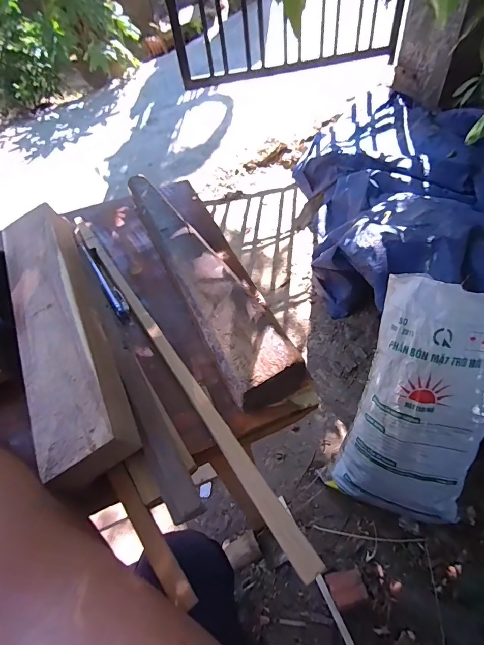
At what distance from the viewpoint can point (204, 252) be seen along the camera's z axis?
35.0 centimetres

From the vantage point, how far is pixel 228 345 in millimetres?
278

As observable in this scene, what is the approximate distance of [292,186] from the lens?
2.01 metres

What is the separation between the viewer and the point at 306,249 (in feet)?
5.49

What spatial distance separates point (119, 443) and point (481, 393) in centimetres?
82.9

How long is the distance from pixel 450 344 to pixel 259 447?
0.66 metres

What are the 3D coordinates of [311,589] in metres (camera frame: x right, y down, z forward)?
(0.185, 0.705, 0.858)

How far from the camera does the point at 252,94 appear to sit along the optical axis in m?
2.36

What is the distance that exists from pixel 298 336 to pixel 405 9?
5.652 ft

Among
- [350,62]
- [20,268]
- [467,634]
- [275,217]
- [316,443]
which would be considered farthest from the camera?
[350,62]

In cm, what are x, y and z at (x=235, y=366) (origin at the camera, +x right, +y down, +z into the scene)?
(-0.4, 3.5, 26.5)

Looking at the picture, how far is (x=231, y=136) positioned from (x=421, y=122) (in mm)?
1104

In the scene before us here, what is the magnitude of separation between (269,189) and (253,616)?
193.1 centimetres

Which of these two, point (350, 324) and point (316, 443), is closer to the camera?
point (316, 443)

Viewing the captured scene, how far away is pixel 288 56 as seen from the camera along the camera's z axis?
6.275 ft

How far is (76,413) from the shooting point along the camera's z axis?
0.24m

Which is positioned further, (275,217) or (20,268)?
(275,217)

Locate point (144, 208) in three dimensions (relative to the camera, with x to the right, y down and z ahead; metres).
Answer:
(-0.110, -0.129, 0.419)

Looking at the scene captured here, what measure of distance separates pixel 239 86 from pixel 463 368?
2.44 meters

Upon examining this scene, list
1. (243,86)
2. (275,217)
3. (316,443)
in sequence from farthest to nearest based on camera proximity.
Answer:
(243,86)
(275,217)
(316,443)

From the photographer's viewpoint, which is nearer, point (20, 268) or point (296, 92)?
point (20, 268)

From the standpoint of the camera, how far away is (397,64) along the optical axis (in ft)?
6.38

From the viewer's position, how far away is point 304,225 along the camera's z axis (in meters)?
1.79
